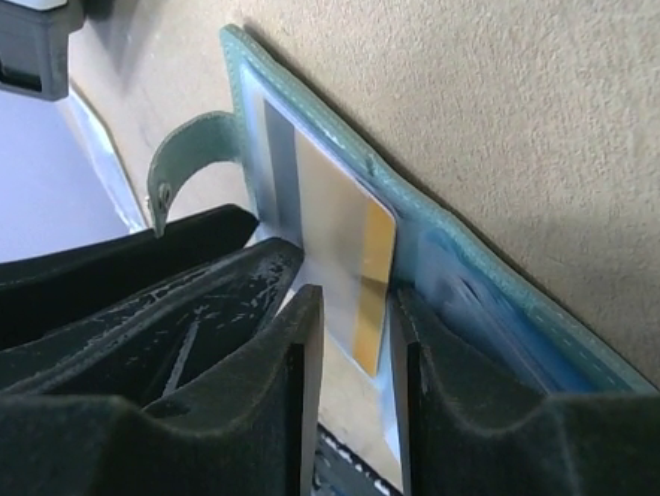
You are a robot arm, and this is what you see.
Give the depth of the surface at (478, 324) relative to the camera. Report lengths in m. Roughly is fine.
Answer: Estimated at 0.12 meters.
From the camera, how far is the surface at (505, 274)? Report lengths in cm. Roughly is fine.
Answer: I'd estimate 11 centimeters.
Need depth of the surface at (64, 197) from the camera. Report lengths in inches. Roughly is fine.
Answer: I'd estimate 26 inches.
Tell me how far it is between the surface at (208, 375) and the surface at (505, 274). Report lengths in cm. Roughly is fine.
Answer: 6 centimeters
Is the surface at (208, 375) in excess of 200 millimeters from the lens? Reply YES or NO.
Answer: NO
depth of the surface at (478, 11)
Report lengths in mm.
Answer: Roughly 82 millimeters from the viewpoint.
